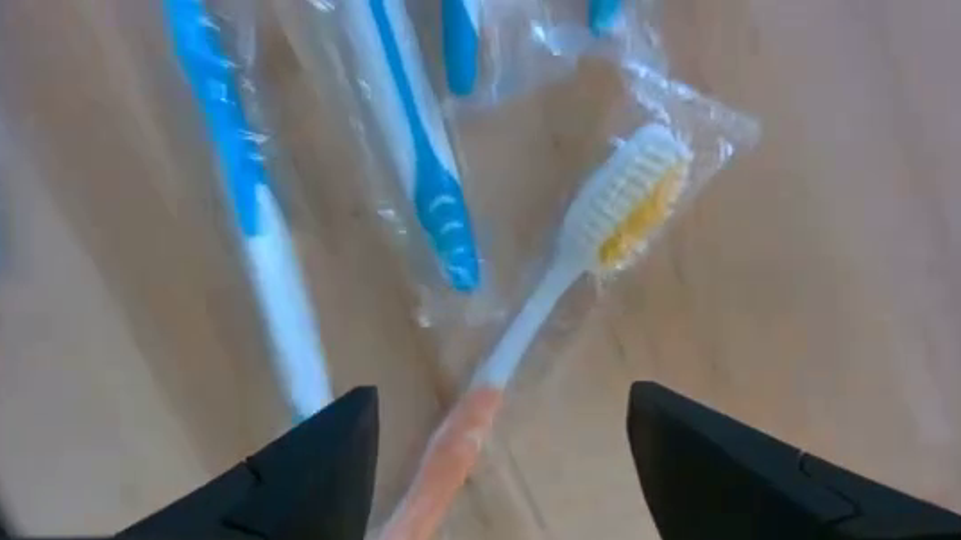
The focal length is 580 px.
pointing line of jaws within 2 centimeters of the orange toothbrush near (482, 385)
Yes

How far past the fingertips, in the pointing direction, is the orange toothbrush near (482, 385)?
Around 2.5 centimeters

